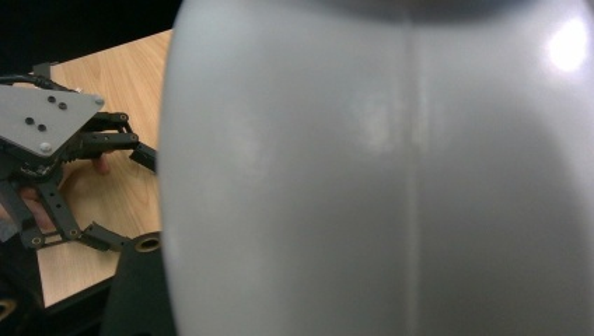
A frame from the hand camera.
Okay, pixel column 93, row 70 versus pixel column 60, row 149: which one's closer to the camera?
pixel column 60, row 149
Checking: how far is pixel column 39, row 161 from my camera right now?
21.1cm
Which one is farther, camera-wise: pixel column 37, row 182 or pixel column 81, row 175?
pixel column 81, row 175
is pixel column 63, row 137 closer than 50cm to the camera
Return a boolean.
true
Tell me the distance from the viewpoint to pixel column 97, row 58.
44.8cm
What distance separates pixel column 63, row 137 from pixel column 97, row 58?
31.1cm
